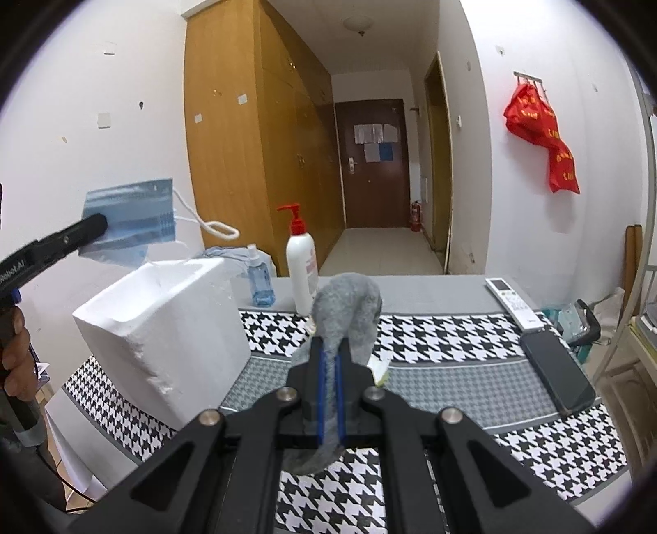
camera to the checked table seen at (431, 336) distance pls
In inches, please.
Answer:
14.6 in
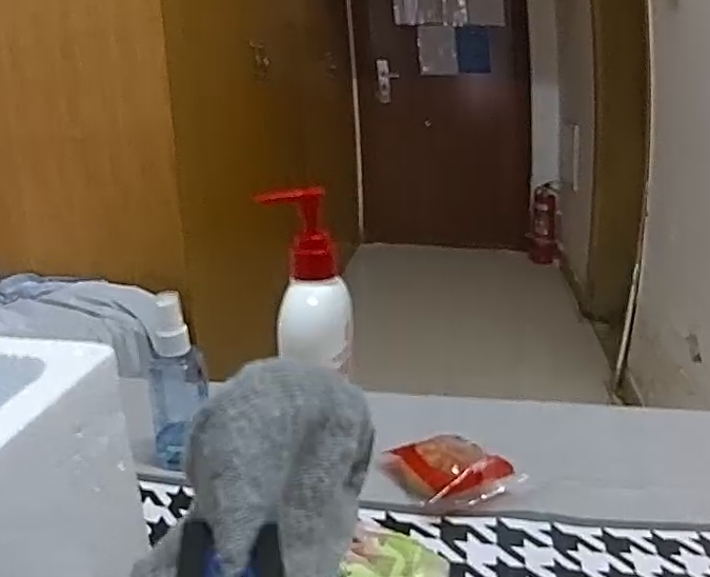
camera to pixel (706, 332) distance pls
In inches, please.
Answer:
56.1 in
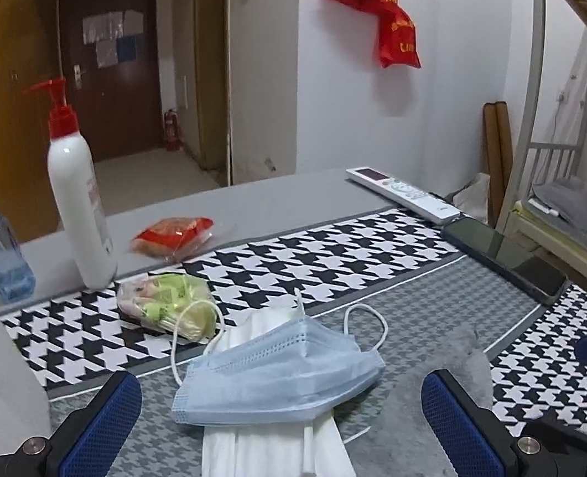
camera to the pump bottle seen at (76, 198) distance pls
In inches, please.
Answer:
9.7 in
